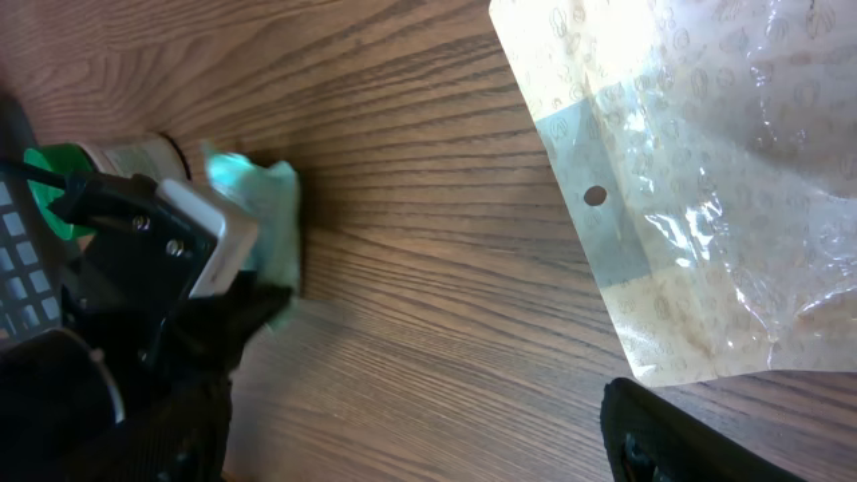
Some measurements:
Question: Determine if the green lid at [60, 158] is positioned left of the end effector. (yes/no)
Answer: yes

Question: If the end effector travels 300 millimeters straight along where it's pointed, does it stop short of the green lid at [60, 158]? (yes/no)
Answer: no

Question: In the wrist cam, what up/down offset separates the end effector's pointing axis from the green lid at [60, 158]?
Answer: 1 millimeter up

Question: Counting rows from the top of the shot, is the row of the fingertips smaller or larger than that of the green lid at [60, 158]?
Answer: larger

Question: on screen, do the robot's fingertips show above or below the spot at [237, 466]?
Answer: above

